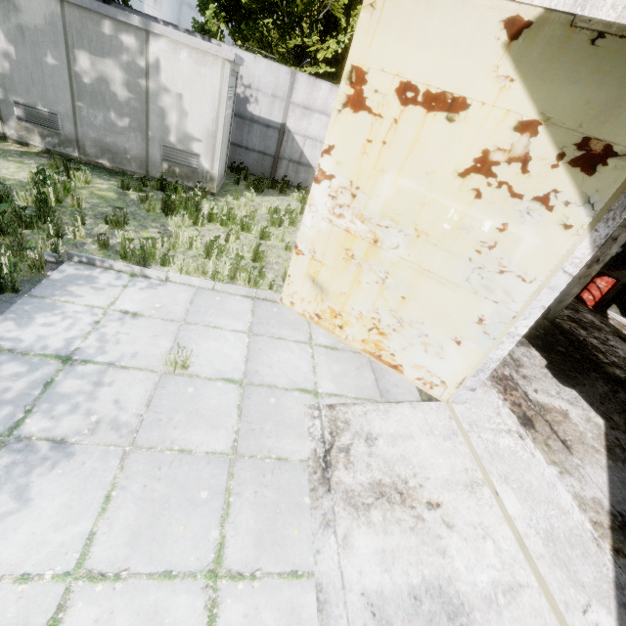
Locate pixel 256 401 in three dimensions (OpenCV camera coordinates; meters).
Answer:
(-0.70, 1.10, 3.90)

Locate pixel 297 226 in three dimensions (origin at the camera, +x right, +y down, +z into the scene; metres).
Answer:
(-0.45, -2.59, 9.37)

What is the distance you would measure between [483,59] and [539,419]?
460 centimetres

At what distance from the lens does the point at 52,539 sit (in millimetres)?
2361

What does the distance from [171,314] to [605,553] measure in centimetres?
583

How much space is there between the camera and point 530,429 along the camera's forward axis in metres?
4.35

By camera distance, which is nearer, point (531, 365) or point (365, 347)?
point (365, 347)

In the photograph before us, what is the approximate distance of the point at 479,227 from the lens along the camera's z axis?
10.7 feet

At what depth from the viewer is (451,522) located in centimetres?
307

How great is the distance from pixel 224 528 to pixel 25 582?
1.33 meters

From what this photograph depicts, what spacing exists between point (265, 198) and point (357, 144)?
772 centimetres

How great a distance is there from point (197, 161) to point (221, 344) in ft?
21.7

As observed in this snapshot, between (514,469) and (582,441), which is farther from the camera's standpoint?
(582,441)

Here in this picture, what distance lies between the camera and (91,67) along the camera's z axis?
24.3 feet

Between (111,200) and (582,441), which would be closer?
(582,441)

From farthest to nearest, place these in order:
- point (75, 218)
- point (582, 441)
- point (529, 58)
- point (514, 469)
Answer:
point (75, 218), point (582, 441), point (514, 469), point (529, 58)

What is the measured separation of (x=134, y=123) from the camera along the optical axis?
320 inches

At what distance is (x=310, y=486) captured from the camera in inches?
128

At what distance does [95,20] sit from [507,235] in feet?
31.7

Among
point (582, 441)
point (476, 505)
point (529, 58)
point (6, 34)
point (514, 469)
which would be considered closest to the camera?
point (529, 58)

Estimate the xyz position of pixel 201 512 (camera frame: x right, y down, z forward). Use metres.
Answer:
(-0.99, 1.77, 2.78)

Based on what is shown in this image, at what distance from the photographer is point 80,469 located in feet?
9.10

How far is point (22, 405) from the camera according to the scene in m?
3.06
